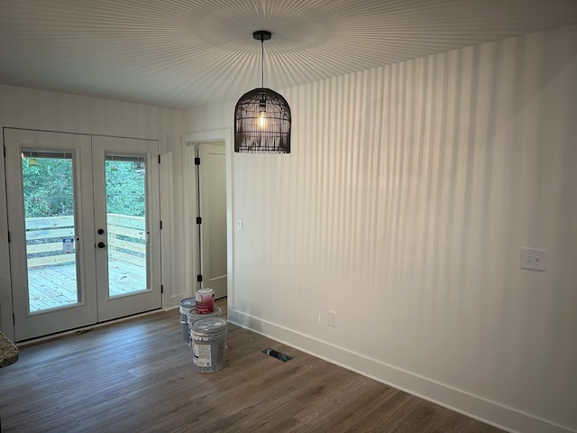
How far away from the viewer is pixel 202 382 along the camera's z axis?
323 cm

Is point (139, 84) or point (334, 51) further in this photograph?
point (139, 84)

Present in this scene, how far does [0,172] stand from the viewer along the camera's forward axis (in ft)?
12.3

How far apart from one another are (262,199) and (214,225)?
146 cm

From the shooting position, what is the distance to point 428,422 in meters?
2.73

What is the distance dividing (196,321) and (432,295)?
6.39ft

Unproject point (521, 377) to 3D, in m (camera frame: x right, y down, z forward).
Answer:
(1.48, 1.02, 2.60)

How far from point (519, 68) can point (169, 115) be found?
3791 millimetres

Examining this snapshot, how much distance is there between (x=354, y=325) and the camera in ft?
11.4

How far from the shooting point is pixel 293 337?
13.0 feet

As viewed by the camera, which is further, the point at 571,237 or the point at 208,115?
the point at 208,115

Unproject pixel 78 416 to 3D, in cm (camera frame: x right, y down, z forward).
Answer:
(-141, 134, 275)

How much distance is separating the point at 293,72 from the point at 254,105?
1.14m

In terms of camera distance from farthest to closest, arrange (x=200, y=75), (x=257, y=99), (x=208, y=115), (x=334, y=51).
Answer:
(x=208, y=115) > (x=200, y=75) > (x=334, y=51) > (x=257, y=99)

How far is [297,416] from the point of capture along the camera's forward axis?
2.79 metres

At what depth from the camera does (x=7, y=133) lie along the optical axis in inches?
150

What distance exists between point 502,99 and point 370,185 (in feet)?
3.60

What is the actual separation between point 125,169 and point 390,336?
132 inches

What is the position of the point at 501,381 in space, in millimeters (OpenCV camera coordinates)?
(1397, 1078, 2678)

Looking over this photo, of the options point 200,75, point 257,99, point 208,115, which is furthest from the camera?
point 208,115

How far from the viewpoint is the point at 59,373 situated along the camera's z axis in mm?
3369

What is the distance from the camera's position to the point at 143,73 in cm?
331

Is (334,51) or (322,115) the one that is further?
(322,115)
